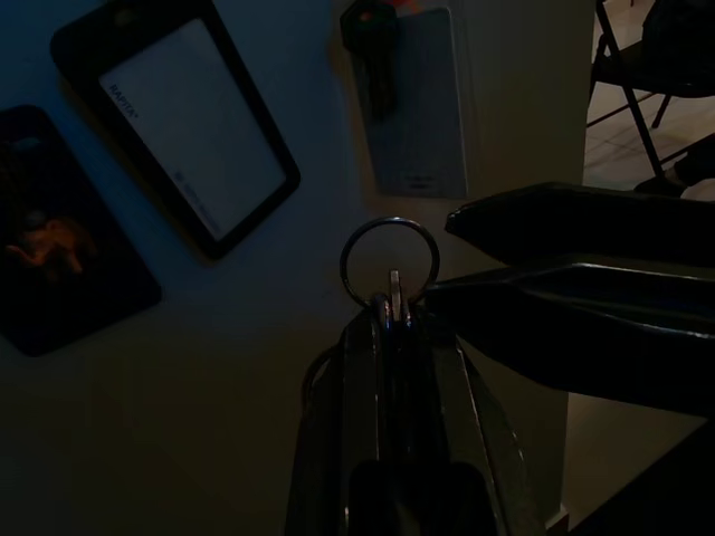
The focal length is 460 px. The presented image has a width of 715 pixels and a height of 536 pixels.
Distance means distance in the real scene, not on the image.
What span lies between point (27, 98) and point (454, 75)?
0.546ft

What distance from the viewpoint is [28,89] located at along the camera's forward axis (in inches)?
6.61

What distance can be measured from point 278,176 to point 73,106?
90 millimetres

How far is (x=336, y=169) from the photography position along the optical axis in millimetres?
245

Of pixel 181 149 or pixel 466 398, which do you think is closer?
pixel 466 398

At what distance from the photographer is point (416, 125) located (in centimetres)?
21.1

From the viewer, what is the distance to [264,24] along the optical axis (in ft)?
0.644

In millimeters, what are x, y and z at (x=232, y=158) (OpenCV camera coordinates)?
(-60, -50, 210)

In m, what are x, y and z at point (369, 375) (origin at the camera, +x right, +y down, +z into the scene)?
(0.001, 0.019, 0.079)

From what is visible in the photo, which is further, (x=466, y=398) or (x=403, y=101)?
(x=403, y=101)

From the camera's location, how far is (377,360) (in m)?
0.083

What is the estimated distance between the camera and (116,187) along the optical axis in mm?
197

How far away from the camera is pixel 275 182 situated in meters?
0.230

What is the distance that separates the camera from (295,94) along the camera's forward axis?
217 millimetres

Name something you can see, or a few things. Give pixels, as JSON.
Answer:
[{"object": "silver ring", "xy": [389, 265]}]

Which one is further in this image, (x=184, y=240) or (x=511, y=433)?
(x=184, y=240)

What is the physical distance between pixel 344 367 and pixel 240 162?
15.7 centimetres

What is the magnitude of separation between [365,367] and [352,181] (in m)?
0.183
